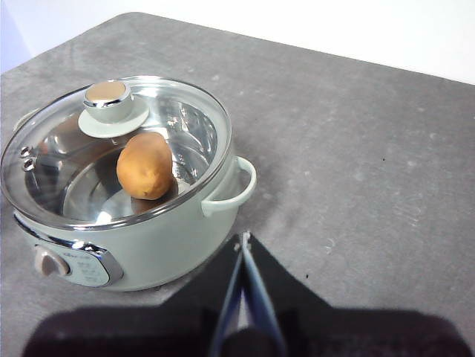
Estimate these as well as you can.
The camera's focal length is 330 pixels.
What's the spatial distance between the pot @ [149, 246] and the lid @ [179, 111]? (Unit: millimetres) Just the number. 193
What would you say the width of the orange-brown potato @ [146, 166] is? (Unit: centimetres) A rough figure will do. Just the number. 6
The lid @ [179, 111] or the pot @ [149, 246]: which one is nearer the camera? pot
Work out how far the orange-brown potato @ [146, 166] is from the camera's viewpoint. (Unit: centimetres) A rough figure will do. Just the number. 38
